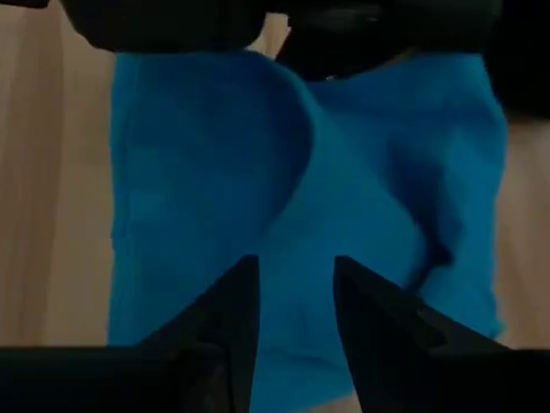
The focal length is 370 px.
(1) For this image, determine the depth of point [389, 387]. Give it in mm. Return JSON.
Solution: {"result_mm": 70}
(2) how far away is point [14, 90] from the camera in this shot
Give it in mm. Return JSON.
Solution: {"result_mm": 195}
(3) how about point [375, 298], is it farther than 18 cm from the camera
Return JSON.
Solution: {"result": false}
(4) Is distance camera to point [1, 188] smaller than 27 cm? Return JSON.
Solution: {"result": true}
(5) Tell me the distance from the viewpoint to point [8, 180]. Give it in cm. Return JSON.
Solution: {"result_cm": 17.8}
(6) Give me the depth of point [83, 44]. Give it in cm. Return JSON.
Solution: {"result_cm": 21.4}
